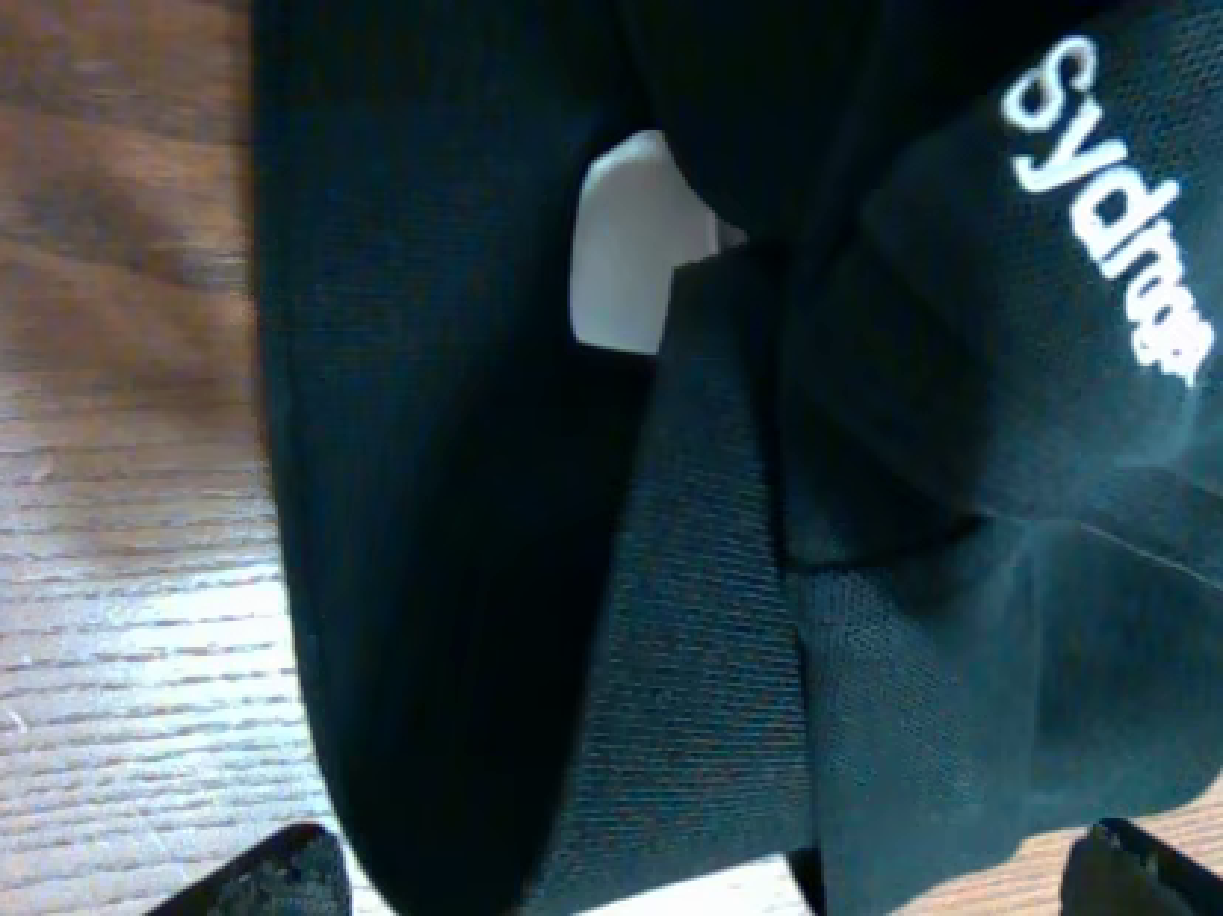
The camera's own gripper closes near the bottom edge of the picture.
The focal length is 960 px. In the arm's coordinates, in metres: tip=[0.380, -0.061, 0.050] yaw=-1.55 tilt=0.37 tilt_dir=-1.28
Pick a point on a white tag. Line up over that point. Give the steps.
White tag: at (639, 243)
Spot straight below the gripper: (663, 803)
Offset right in the image ≈ 0.010 m, after correcting for the viewing angle (in raw pixels, the point is left of the landing spot)
Offset up in the image ≈ 0.057 m
Image right, in the arm's axes = (cos(yaw), sin(yaw)) = (cos(-1.55), sin(-1.55)) = (0.021, -1.000)
Image up, in the arm's axes = (-sin(yaw), cos(yaw)) = (1.000, 0.021)
Move = offset right · image right + offset up · image up = 0.010 · (0.021, -1.000) + 0.057 · (1.000, 0.021) = (0.057, -0.009) m
Target = tip + move = (0.380, -0.061) + (0.057, -0.009) = (0.437, -0.070) m
Length of the move = √(0.057² + (-0.009)²) = 0.058 m
Already lined up (within 0.02 m)? 0.058 ≥ 0.02, so no
